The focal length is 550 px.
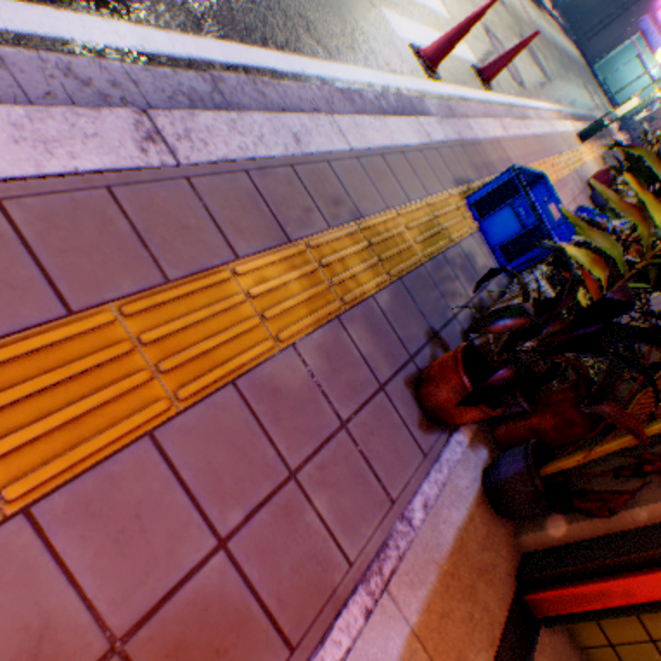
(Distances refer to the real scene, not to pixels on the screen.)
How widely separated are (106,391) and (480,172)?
14.1 feet

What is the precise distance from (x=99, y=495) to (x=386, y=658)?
3.21 feet

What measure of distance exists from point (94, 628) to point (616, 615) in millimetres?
1983

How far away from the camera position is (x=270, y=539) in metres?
1.45

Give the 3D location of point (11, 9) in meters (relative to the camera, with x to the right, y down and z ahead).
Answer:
(-1.12, -1.11, 1.98)

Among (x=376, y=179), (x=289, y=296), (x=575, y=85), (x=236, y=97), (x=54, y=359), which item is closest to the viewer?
(x=54, y=359)

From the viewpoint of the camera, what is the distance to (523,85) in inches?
442

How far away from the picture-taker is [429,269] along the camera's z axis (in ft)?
10.3

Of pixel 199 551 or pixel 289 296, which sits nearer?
pixel 199 551

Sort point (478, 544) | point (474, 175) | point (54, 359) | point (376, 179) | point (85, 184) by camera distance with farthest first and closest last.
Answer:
point (474, 175), point (376, 179), point (478, 544), point (85, 184), point (54, 359)

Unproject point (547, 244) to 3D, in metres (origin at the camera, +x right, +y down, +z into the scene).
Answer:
(0.73, -0.28, 1.96)

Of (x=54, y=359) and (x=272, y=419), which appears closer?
(x=54, y=359)

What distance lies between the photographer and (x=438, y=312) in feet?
9.67

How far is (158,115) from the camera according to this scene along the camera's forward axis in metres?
1.96

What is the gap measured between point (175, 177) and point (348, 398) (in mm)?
967

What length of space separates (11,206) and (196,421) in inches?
27.5

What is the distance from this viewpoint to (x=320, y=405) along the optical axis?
187 cm

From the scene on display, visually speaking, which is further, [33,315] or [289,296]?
[289,296]

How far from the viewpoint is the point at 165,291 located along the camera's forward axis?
1591 millimetres

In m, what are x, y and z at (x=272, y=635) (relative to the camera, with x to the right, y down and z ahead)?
(-0.15, 0.76, 1.31)

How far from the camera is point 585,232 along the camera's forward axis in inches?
87.0

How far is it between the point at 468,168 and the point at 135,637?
14.2 feet

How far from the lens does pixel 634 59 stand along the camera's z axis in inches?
1618
